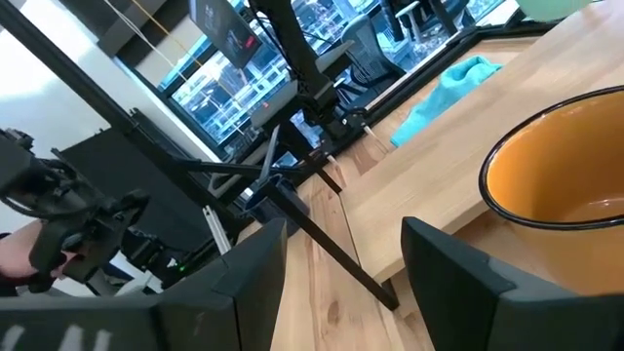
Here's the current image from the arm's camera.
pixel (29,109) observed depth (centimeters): 287.3
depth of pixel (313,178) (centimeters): 74.7
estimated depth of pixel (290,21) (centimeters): 60.1
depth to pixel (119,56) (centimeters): 343.6
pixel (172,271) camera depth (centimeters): 85.0
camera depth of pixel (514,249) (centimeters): 26.5
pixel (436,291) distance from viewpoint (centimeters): 8.1
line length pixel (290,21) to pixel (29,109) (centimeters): 347.0
